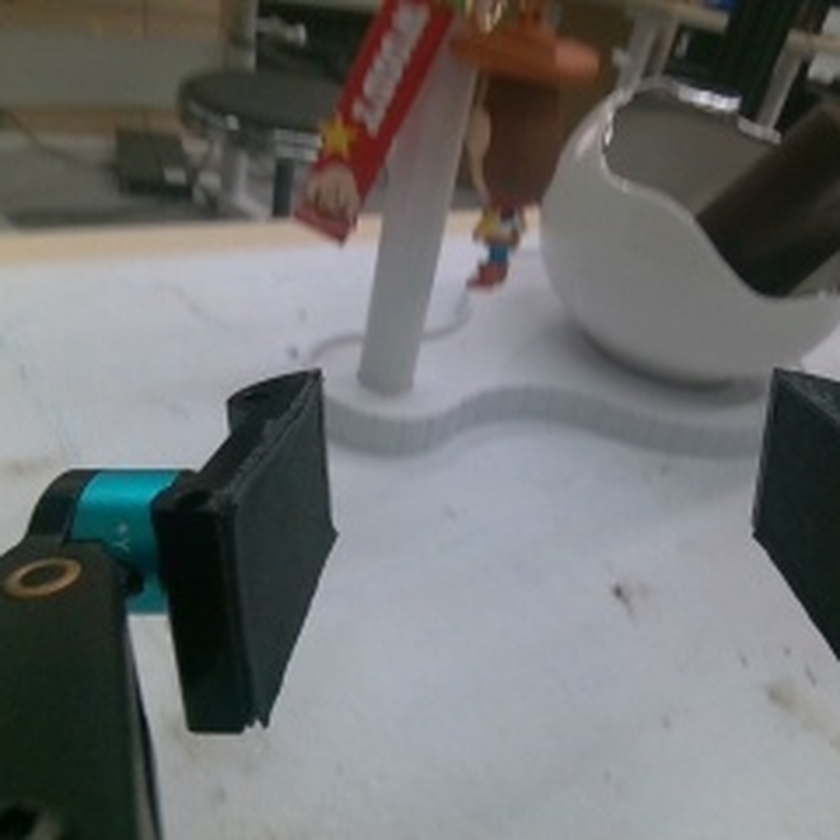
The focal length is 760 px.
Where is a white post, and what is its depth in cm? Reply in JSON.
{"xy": [432, 138], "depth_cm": 22.6}
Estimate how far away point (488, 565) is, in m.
0.228
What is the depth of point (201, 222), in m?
1.872
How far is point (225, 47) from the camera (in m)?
1.975
